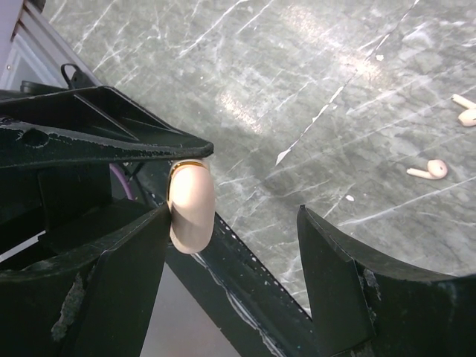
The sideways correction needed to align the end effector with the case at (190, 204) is 0.02 metres left.
